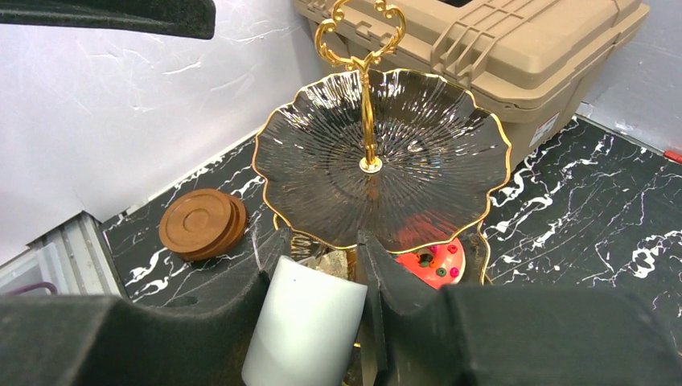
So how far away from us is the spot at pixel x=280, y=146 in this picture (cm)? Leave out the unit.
24.7
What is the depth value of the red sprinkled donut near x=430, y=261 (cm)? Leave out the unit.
29.9
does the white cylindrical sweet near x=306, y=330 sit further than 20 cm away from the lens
no
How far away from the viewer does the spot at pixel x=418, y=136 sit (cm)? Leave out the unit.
25.8
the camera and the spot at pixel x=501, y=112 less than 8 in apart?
no
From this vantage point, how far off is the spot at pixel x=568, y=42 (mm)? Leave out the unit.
347
